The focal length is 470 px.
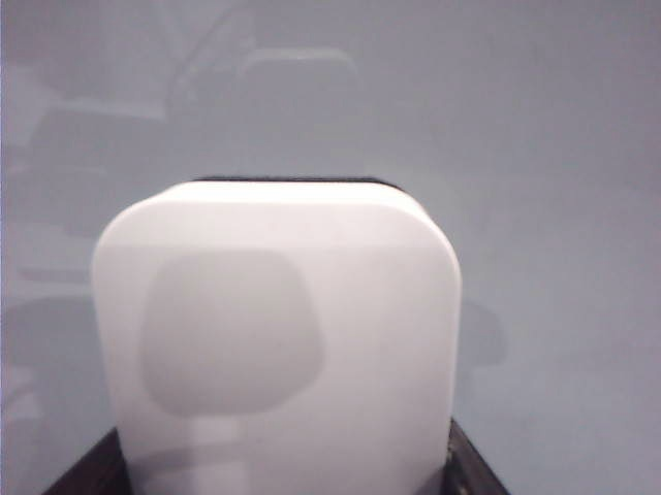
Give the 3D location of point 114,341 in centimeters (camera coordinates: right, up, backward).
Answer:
(-3.8, -1.6, -8.0)

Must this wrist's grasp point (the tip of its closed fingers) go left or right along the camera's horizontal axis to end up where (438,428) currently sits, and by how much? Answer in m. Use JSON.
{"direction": "right", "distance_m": 0.028}

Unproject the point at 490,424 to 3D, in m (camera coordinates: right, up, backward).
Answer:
(0.071, -0.082, -0.217)

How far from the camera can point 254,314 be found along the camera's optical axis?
0.080 meters

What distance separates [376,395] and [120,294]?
0.155 feet

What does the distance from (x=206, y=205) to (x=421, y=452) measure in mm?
60

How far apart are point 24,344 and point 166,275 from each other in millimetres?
141

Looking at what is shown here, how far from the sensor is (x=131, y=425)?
86 mm

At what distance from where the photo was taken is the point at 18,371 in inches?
7.21

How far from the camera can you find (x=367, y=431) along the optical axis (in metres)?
0.087

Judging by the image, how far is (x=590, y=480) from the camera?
0.237 metres

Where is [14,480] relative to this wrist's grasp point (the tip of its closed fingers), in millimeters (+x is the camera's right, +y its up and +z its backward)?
(-136, -69, -114)

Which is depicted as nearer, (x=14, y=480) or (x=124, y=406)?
(x=124, y=406)

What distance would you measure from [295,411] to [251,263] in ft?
0.097

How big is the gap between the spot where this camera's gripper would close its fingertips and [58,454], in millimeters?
167

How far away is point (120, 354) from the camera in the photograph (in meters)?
0.081

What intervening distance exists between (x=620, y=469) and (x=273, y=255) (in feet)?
0.811

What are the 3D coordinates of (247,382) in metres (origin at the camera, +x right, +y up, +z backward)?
(-0.016, -0.024, -0.083)

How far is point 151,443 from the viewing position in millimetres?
87

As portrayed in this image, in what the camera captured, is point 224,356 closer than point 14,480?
Yes

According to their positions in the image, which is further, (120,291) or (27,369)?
(27,369)

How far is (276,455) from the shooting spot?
0.088m

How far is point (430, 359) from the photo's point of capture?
83 mm

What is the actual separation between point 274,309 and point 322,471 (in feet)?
0.114

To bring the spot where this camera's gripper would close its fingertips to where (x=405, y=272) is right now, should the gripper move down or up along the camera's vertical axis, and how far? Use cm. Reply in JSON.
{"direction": "up", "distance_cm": 3.3}
